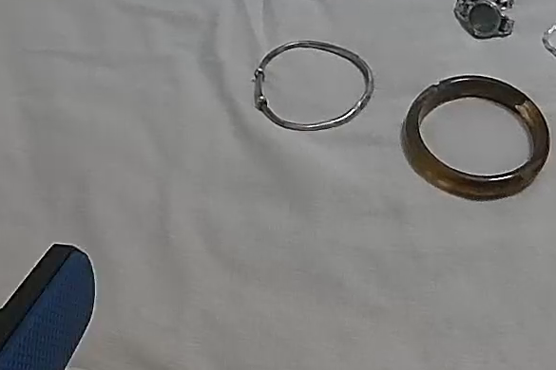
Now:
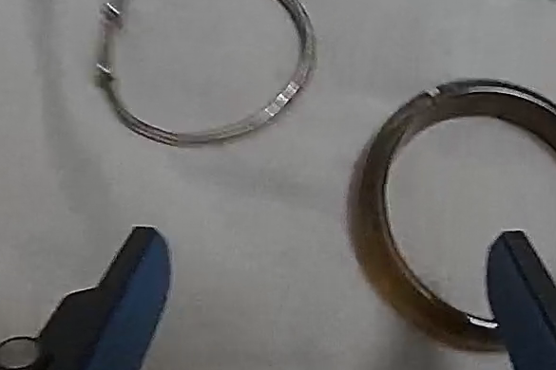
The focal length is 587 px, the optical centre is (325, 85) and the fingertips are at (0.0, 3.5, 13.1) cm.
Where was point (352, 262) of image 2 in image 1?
[409, 167]
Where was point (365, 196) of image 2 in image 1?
[410, 136]
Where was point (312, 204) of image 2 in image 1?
[385, 144]
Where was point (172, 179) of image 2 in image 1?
[311, 145]
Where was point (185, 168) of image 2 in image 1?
[317, 140]
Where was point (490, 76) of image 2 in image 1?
[469, 74]
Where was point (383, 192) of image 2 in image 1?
[419, 132]
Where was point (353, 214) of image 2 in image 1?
[405, 145]
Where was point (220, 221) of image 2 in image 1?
[340, 159]
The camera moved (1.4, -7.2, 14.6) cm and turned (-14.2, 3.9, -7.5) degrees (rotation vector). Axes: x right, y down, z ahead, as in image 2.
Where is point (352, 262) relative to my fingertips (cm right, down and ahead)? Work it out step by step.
In image 1: (409, 167)
Lens distortion: small
Corrected for the turn = (409, 167) rotated by (14.2, -3.9, 7.5) degrees = (366, 29)
Shift in y = 29 − 262 = -233 px
Pixels from centre = 29 − 85 = -56 px
Depth = (focal length × move down − pixels from centre × move ahead) / shift = (587 × (-7.2) − (-56) × 14.6) / (-233) = (-4226.4 − (-817.6)) / (-233) = -3408.8 / (-233) = 14.6 cm
Right of the camera ≈ 0.7 cm
Down from the camera ≈ 4.6 cm
Offset = (right, down, depth) − fingertips = (0.7, 4.6, 14.6) − (0.0, 3.5, 13.1) = (0.7, 1.1, 1.5) cm
Between the fingers? maybe
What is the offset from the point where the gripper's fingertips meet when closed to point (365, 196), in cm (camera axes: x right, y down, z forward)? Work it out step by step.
In image 1: (410, 136)
Lens distortion: small
Corrected for the turn = (410, 136) rotated by (14.2, -3.9, 7.5) degrees = (372, -2)
Shift in y = -2 − 196 = -198 px
Pixels from centre = -2 − 85 = -87 px
Depth = (focal length × move down − pixels from centre × move ahead) / shift = (587 × (-7.2) − (-87) × 14.6) / (-198) = (-4226.4 − (-1270.2)) / (-198) = -2956.2 / (-198) = 14.9 cm
Right of the camera = (x − centre x) × depth / focal length = (365 − 325) × 14.9 / 587 = 1.0 cm
Down from the camera = (y − centre y) × depth / focal length = (196 − 85) × 14.9 / 587 = 2.8 cm
Offset = (right, down, depth) − fingertips = (1.0, 2.8, 14.9) − (0.0, 3.5, 13.1) = (1.0, -0.7, 1.8) cm
Between the fingers? no
